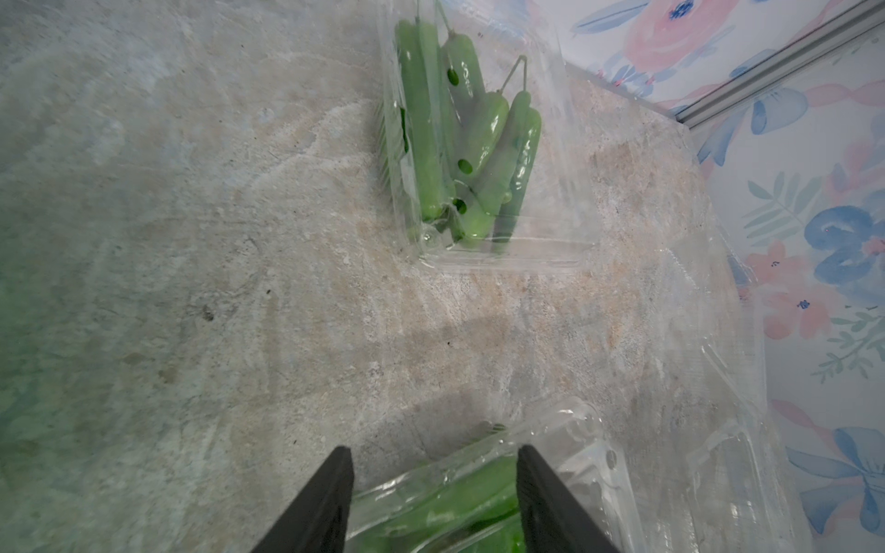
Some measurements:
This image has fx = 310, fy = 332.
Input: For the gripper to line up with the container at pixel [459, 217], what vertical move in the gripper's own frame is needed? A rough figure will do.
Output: up: 5 cm
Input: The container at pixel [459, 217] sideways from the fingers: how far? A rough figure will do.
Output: right: 1 cm
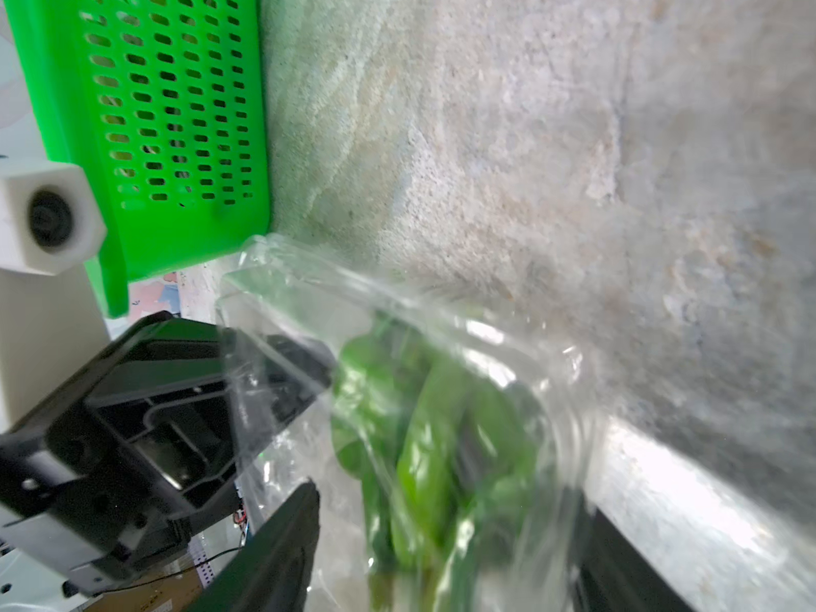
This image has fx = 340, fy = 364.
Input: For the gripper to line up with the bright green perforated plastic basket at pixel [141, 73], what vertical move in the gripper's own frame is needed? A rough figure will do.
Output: up: 11 cm
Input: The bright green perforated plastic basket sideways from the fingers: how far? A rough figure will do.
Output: left: 14 cm
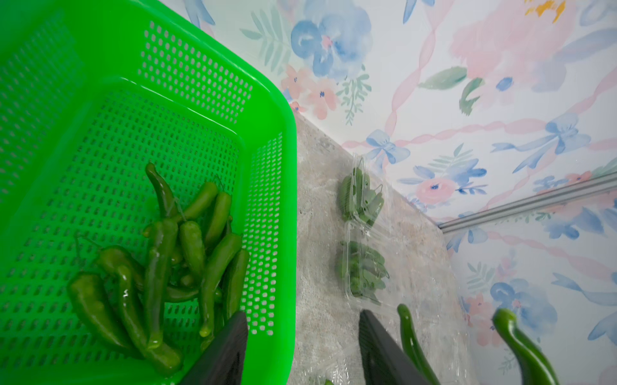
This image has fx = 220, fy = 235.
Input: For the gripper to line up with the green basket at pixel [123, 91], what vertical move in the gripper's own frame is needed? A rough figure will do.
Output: up: 8 cm
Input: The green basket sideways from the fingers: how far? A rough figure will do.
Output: left: 23 cm
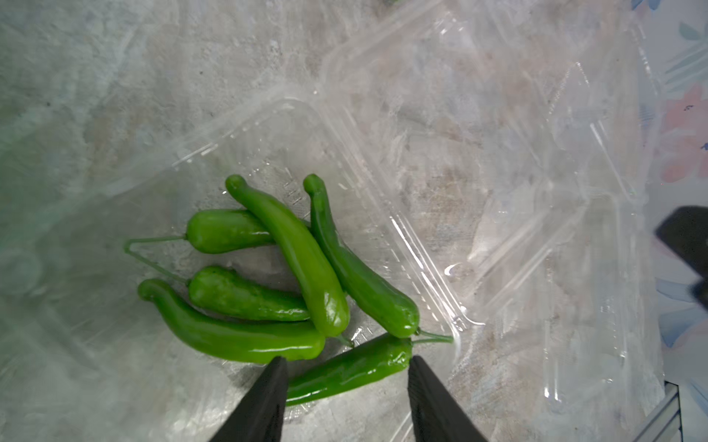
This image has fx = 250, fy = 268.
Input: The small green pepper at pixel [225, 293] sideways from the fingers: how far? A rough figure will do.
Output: left: 6 cm
